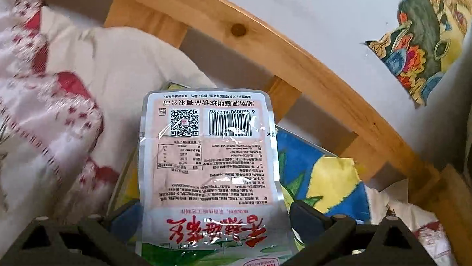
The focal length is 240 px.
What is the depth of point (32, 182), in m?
0.13
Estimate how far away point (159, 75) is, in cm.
29.4
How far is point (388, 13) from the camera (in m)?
0.31
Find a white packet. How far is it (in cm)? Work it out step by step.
Position in the image: (210, 192)
Edge pixels: (139, 179), (279, 181)
Span in pixels = √((279 - 139)² + (181 - 179)²) = 140 px
Physical span ≈ 9.0 cm
Distance from the camera = focal length × physical span / span in pixels = 240 × 9.0 / 140 = 15.4 cm
